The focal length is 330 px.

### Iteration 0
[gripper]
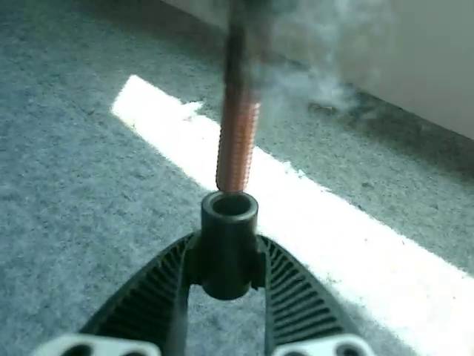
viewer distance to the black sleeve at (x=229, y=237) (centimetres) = 10.1

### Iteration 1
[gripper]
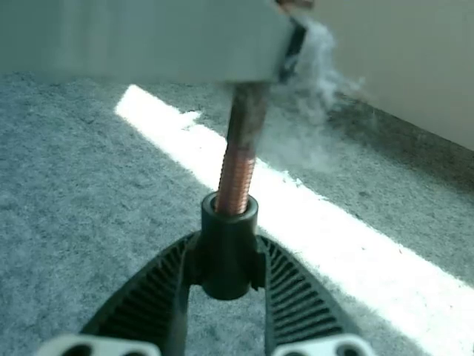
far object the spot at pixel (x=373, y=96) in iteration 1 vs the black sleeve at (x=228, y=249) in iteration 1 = spot at pixel (x=373, y=96) in iteration 1
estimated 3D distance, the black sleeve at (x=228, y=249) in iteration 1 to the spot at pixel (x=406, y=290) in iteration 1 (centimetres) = 18.4

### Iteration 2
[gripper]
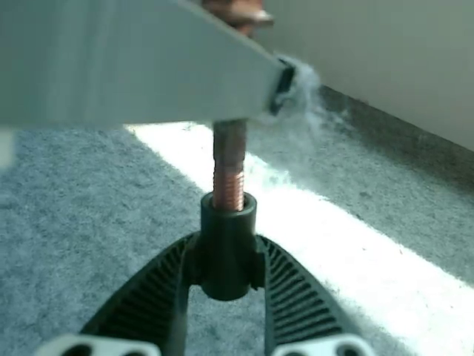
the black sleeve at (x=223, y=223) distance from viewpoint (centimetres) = 10.2
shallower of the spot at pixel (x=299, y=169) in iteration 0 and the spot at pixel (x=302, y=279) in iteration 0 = spot at pixel (x=302, y=279) in iteration 0

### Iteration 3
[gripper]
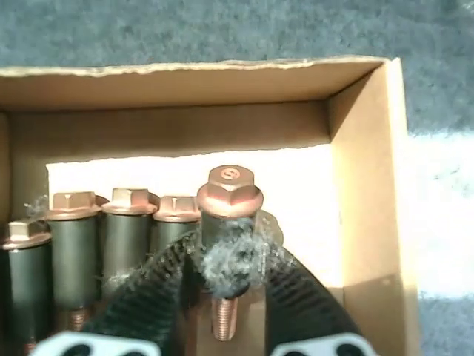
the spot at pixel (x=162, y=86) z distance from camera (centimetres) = 11.4
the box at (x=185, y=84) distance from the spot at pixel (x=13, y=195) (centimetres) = 8.9
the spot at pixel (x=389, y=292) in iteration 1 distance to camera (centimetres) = 23.4
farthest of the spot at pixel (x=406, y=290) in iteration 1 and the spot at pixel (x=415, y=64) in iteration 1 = spot at pixel (x=415, y=64) in iteration 1
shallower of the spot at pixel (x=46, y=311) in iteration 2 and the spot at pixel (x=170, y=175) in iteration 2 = spot at pixel (x=46, y=311) in iteration 2
